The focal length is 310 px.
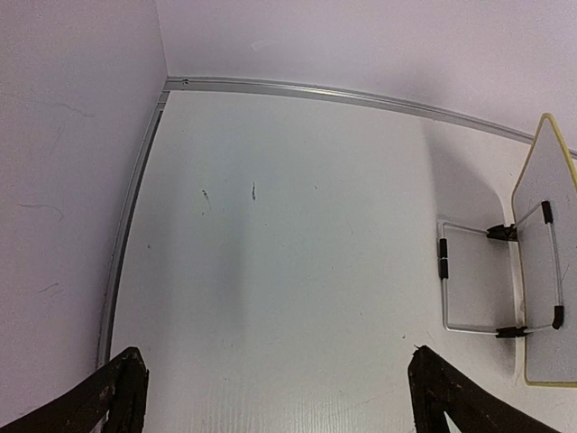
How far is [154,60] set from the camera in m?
0.43

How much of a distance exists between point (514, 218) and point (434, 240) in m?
0.17

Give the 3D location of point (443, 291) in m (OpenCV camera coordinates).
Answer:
(0.216, 0.107, 0.361)

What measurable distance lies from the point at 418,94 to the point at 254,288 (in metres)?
0.48

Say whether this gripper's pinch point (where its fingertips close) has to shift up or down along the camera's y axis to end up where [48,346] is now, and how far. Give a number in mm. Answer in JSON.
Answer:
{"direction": "down", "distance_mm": 71}

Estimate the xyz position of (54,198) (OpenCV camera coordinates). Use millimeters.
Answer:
(-204, -12, 225)

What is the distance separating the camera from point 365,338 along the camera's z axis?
12.82 inches

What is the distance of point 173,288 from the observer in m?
0.33

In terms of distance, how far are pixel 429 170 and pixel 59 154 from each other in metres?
0.50

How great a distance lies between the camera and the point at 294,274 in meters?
0.35

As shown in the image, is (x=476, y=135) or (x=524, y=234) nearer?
(x=524, y=234)

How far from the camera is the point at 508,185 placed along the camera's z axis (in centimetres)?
46.5

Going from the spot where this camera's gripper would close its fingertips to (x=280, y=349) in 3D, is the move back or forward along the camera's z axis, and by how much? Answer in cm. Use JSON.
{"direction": "forward", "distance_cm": 21.9}

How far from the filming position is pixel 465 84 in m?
0.49

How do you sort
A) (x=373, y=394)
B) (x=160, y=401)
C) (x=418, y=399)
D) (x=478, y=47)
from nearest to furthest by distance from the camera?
1. (x=418, y=399)
2. (x=160, y=401)
3. (x=373, y=394)
4. (x=478, y=47)

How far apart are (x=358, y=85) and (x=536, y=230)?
1.284ft

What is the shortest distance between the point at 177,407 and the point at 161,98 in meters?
0.46

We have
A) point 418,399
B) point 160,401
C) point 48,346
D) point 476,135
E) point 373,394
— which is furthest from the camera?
point 476,135

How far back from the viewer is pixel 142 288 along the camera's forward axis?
0.33m

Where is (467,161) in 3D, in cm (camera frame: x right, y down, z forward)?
(33.3, -8.8, 47.5)

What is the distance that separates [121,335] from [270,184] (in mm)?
267

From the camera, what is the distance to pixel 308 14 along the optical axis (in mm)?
407

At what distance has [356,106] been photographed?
0.50 metres

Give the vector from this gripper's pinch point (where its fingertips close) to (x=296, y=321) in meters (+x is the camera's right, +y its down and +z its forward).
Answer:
(0.017, 0.072, 0.235)

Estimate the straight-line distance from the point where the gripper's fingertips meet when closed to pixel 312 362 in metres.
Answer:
0.25

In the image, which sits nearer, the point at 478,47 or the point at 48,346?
the point at 48,346

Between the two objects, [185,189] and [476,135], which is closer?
[185,189]
